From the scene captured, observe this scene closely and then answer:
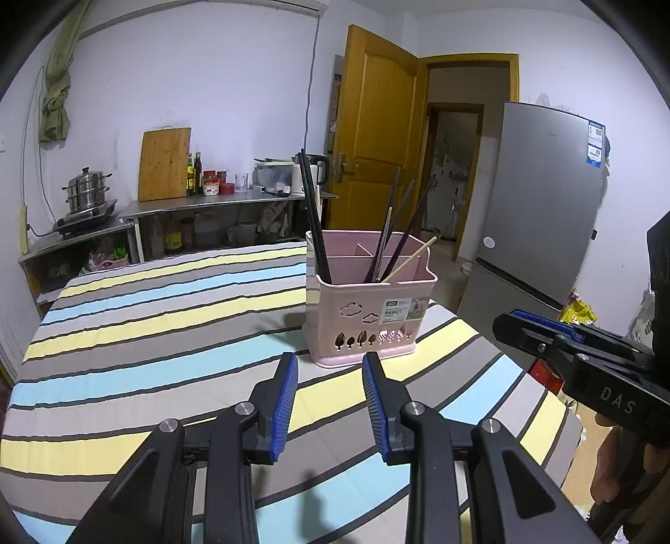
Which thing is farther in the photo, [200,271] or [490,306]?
[490,306]

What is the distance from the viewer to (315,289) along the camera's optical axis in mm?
285

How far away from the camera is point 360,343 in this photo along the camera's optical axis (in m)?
0.31

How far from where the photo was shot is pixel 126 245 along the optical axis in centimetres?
93.6

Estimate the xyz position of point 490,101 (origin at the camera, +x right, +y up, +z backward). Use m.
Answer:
(1.765, 2.121, -1.835)

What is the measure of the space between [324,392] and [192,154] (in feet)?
5.28

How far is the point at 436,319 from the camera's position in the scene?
0.41 m

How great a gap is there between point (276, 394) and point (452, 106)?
348.6 centimetres

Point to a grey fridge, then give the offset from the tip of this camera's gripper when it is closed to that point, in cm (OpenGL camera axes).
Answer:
[545,201], offset (83.7, 39.1, -57.3)

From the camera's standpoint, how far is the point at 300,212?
1.72 metres

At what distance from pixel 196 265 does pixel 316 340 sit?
37.0cm

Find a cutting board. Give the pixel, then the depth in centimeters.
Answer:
(164,164), 113.5 centimeters

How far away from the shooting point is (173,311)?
35.7 centimetres

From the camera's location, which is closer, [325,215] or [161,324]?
[161,324]

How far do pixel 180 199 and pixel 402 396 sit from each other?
1486 millimetres

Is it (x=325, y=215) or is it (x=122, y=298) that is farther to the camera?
(x=325, y=215)

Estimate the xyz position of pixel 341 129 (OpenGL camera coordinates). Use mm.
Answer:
(62, 987, -1342)

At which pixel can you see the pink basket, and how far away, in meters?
(369,318), 0.289 meters

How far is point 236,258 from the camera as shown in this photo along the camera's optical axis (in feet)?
1.84

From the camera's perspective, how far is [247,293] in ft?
1.41

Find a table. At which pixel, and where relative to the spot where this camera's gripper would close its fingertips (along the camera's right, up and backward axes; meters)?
(147, 335), offset (-0.266, -0.027, -0.168)

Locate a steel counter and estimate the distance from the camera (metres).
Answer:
[218,203], 1.080 metres

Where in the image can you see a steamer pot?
[86, 195]
